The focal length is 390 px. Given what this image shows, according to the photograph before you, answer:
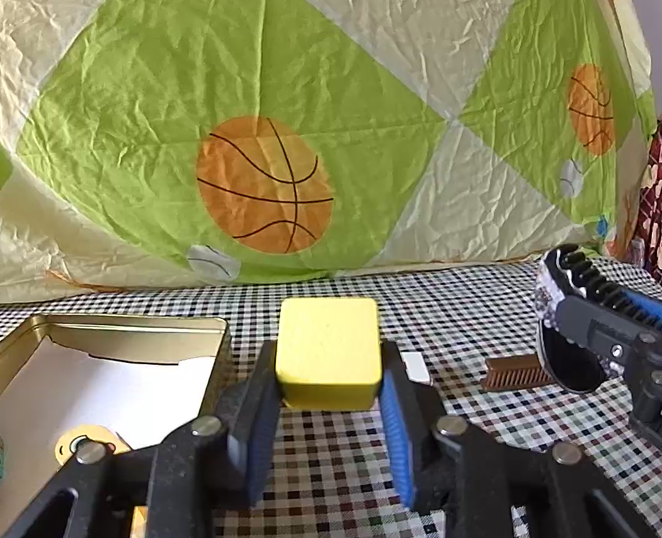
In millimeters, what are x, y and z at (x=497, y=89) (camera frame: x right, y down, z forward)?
(229, -243, 449)

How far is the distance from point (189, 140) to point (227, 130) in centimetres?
4.3

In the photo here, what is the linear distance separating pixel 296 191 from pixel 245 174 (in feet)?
0.201

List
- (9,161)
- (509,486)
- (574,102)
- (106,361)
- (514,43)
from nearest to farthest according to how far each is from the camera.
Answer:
(509,486)
(106,361)
(9,161)
(514,43)
(574,102)

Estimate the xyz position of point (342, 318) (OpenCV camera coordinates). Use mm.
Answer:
(3, 14, 112)

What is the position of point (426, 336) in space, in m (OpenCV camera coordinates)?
(0.093, 0.066, 0.363)

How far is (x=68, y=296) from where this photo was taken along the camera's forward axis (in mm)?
415

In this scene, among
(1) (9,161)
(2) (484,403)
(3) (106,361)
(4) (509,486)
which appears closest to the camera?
(4) (509,486)

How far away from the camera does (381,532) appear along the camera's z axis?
0.163 m

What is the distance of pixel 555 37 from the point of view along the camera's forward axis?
447 millimetres

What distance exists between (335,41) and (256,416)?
0.415m

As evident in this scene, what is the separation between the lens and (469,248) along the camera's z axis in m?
0.516

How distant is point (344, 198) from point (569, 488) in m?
0.408

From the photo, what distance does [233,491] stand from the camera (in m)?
0.066

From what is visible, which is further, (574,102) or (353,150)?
(574,102)

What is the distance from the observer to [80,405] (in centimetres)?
23.1

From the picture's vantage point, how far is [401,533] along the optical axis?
0.161m

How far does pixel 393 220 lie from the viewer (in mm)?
469

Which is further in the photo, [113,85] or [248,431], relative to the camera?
[113,85]

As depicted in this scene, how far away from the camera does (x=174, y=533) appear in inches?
1.87

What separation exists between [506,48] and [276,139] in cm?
35.0

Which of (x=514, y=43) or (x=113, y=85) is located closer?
(x=113, y=85)

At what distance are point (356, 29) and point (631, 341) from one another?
417mm
